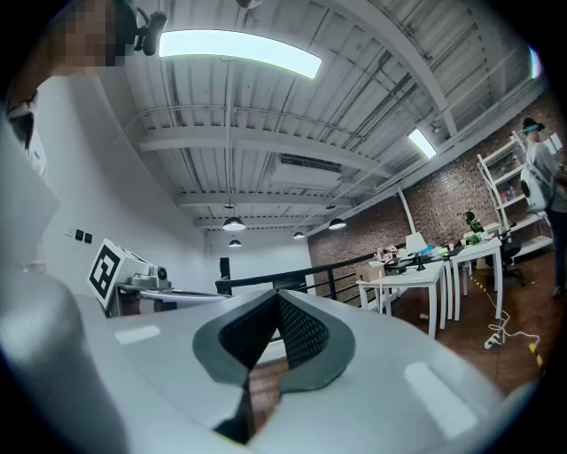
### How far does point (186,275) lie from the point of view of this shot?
320.2 cm from the camera.

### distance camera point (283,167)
About 225.6 cm.

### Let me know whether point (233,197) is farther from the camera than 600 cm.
no

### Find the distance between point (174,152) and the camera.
About 183.0 cm.

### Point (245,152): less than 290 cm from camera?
yes

